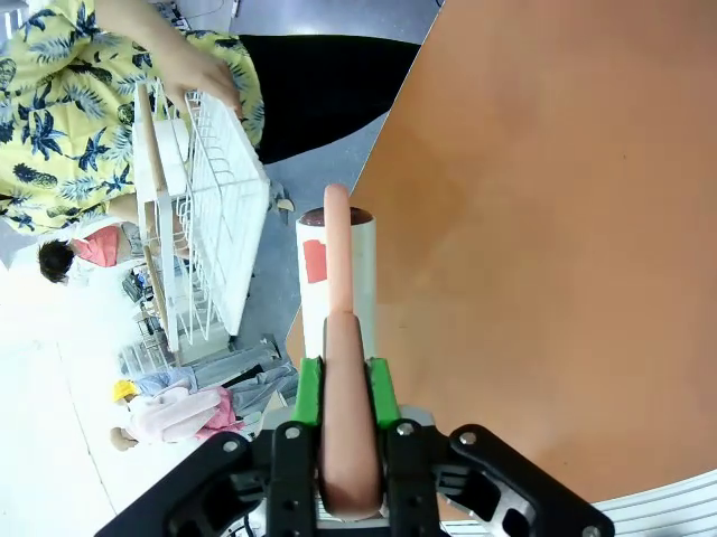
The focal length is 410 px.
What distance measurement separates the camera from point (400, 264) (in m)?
0.627

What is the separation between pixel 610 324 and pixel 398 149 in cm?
35.1

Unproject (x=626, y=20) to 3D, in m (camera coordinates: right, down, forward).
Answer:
(0.225, -0.215, 0.237)

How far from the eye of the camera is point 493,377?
0.517 meters

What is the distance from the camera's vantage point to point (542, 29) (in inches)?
12.20

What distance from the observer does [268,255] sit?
3.693 m

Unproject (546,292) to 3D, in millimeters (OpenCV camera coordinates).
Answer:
(203, 18, 410)

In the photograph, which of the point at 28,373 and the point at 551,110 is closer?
the point at 551,110

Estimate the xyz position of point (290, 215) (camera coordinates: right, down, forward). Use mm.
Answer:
(-536, -472, 3103)

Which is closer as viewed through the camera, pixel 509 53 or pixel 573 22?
pixel 573 22

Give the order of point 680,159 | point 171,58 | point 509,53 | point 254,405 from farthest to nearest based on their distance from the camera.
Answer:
point 254,405
point 171,58
point 509,53
point 680,159

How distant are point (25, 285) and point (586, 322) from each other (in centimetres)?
571.2

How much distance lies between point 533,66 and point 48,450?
5965mm

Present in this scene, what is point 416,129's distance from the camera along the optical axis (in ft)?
1.628

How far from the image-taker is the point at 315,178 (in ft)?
8.586

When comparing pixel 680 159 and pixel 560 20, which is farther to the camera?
pixel 560 20

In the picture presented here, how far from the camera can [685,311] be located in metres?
0.275

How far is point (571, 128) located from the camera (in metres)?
0.327

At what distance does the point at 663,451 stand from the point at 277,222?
324.7 cm

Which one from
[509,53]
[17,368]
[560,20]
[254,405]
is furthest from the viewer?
[17,368]

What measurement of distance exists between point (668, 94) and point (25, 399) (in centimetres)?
626.0

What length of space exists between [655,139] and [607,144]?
0.049 metres

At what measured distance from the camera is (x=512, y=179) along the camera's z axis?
406 mm
